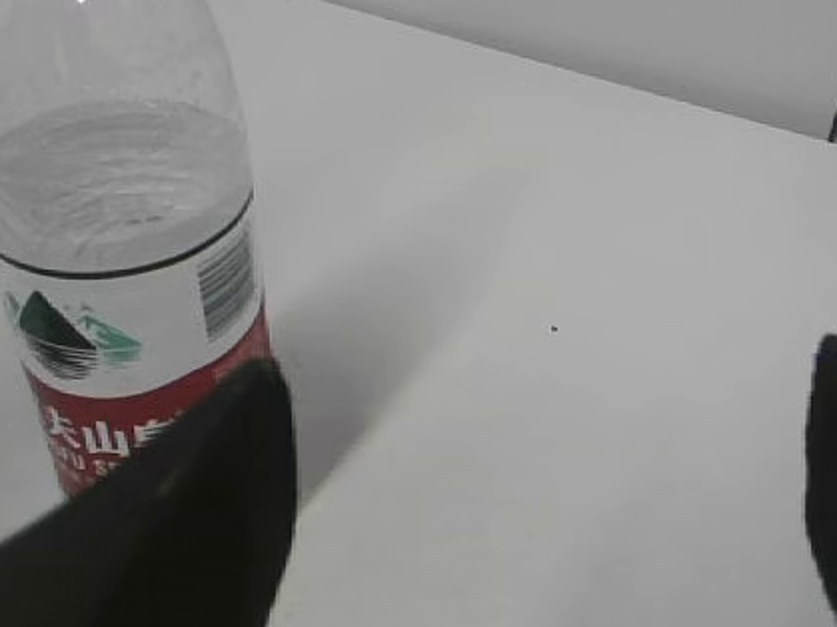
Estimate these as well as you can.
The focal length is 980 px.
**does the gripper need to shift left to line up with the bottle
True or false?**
True

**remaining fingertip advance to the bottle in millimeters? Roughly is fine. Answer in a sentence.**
The gripper's remaining advance to be level with the bottle is 106 millimeters.

